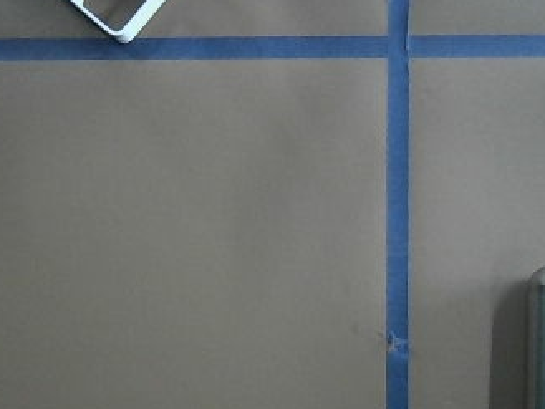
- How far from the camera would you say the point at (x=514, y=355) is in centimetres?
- Close to 33.7 cm.
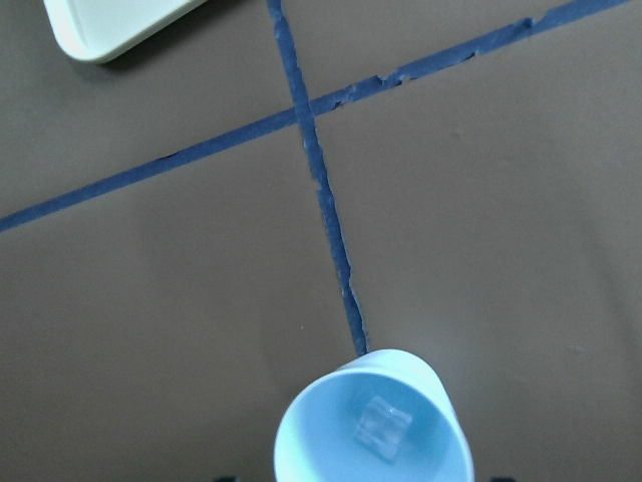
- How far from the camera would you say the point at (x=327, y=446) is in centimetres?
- Close to 22.0 cm.
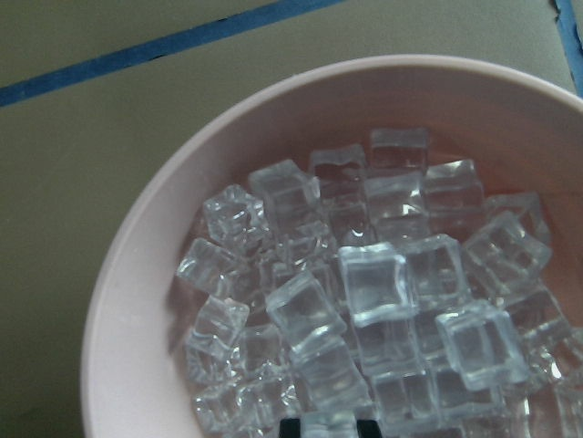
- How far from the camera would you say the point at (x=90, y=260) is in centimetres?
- Close to 23.0 cm.
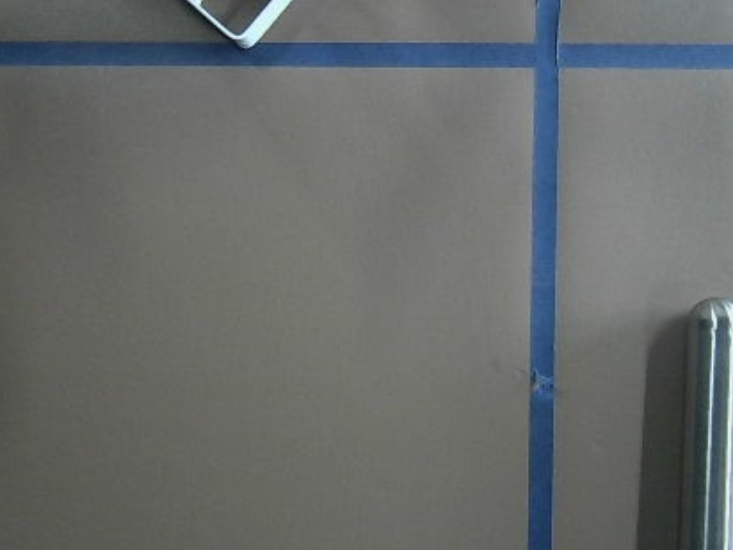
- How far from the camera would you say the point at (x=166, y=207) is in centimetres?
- Close to 34.5 cm.
